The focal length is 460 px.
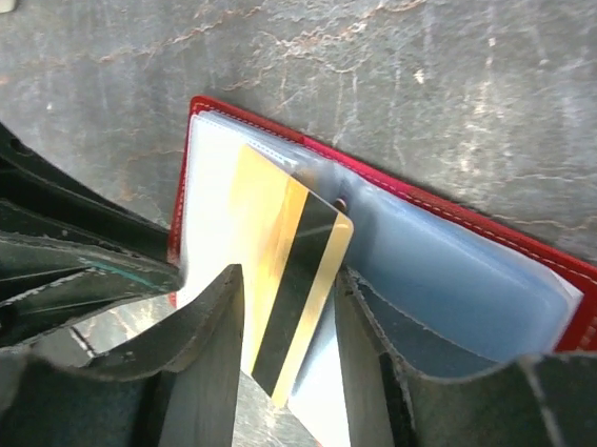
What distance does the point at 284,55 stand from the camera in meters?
0.157

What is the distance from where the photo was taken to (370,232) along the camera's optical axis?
0.140m

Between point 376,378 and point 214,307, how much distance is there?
1.60 inches

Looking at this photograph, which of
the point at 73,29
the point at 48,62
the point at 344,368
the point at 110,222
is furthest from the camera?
the point at 48,62

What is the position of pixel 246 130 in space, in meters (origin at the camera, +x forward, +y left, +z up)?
(0.163, 0.018, 0.033)

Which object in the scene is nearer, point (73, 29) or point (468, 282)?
point (468, 282)

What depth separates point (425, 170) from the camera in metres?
0.130

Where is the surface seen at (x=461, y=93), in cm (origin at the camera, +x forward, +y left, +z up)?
(11.9, -4.3, 3.4)

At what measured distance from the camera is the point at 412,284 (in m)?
0.133

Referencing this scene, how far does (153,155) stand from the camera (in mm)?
224

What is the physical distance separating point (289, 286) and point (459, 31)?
0.092 metres

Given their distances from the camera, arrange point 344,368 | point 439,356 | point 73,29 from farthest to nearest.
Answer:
point 73,29 > point 344,368 > point 439,356

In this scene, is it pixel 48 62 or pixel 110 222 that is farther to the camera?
pixel 48 62

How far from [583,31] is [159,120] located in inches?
6.82

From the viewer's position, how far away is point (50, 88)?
0.295 m

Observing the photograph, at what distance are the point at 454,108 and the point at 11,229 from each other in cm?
14.9

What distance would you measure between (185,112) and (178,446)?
158mm

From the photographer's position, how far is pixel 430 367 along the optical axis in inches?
2.74

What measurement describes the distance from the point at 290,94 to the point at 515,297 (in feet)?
0.316

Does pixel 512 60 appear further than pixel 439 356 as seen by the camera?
Yes

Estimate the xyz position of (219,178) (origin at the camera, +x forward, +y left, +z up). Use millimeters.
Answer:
(170, 30, 17)

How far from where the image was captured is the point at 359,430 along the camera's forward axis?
107mm

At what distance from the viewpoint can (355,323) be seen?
10.9 cm
